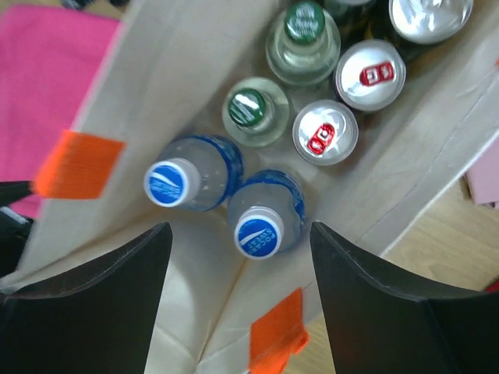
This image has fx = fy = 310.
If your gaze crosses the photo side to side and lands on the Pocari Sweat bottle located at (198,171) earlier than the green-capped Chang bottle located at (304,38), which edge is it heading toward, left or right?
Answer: right
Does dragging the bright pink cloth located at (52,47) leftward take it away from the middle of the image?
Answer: yes
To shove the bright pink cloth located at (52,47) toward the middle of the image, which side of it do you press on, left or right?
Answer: left
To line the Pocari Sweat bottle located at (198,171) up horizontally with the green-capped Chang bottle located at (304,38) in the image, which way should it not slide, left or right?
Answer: left
